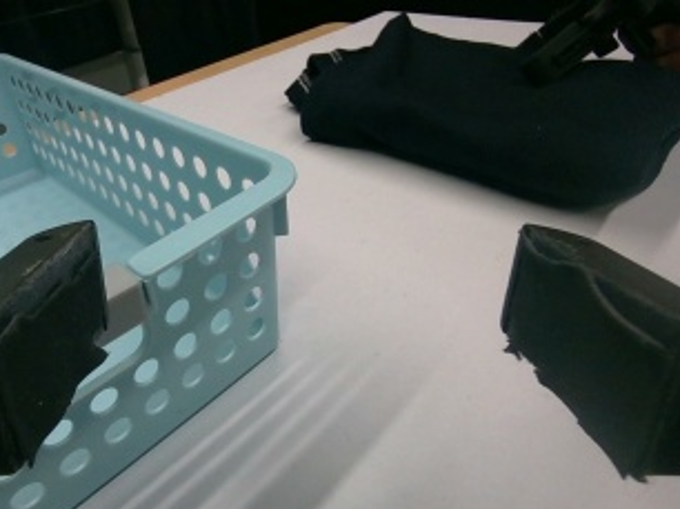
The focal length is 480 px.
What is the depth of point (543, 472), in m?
0.156
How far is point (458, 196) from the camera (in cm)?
29.0
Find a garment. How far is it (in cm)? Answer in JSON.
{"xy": [425, 96], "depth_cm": 31.6}
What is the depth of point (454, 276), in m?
0.234
